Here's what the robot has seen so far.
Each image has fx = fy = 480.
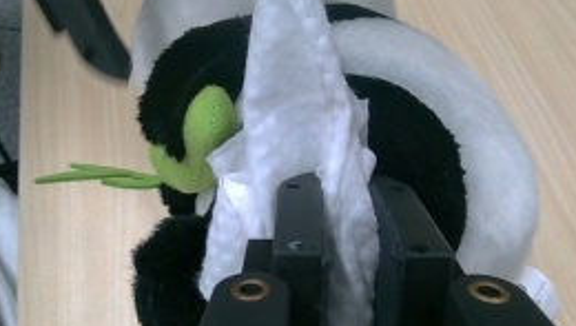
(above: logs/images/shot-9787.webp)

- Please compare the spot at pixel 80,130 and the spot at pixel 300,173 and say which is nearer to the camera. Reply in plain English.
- It looks like the spot at pixel 300,173 is nearer.
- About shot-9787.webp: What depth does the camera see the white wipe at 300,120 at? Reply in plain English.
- Estimated at 9.4 cm.
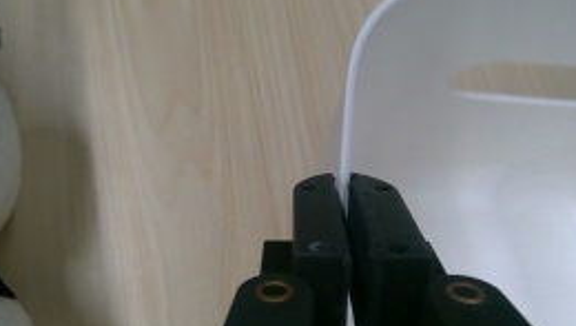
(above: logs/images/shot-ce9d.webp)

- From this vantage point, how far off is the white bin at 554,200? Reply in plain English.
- The depth is 25.3 cm.
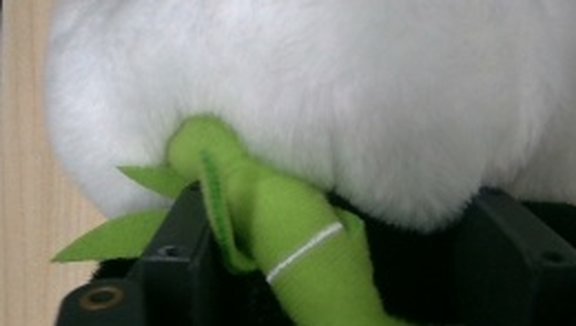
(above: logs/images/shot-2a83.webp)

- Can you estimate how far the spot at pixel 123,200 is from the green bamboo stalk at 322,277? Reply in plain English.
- Somewhere around 4.4 cm.
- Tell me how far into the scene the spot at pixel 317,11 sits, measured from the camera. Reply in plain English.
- The spot at pixel 317,11 sits about 7.7 cm away.
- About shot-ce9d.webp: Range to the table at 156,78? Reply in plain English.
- The camera is 27.0 cm from the table at 156,78.
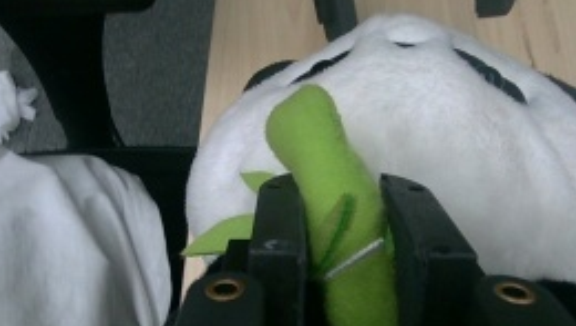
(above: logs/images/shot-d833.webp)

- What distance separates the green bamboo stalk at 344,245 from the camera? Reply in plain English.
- It's roughly 8.8 cm from the lens.
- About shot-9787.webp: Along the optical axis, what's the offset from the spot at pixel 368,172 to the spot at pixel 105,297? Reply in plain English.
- by 14.3 cm
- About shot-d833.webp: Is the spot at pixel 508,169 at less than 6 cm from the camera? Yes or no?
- no
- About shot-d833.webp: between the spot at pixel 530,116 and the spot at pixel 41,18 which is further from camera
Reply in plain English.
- The more distant is the spot at pixel 41,18.
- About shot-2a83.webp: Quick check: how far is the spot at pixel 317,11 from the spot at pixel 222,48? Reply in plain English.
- Best guess: 1.7 cm.
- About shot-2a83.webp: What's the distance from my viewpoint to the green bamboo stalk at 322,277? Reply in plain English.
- 7.1 cm, roughly.
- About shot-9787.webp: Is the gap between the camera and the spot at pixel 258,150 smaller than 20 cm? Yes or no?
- yes
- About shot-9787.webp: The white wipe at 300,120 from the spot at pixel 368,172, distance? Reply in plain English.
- They're about 1.8 cm apart.
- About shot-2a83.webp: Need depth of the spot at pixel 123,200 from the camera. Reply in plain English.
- Somewhere near 9.3 cm.
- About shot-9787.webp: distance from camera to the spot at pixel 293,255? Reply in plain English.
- Approximately 7.2 cm.
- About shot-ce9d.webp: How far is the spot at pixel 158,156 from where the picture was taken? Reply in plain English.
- The camera is 25.6 cm from the spot at pixel 158,156.
